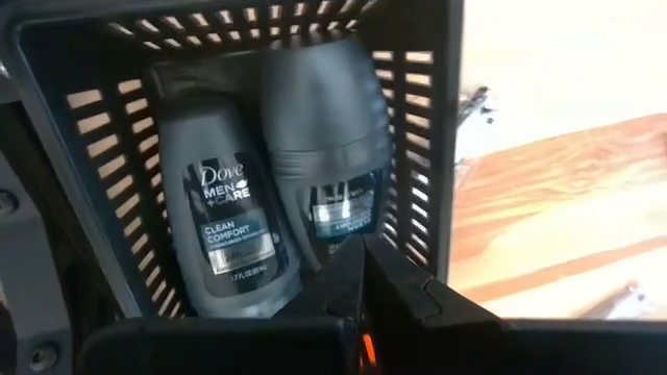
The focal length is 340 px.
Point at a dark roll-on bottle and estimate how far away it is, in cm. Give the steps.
Position in the image: (327, 136)
Opposite edges: (271, 163), (390, 135)
Span in the image = sqrt((390 - 271)^2 + (163 - 135)^2) = 122 px
Actual span ≈ 4.2 cm
Depth = focal length * actual span / span in the image = 340 * 4.2 / 122 = 11.7 cm
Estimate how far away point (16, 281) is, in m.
0.114
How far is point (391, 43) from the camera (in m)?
0.111
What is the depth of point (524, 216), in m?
0.196
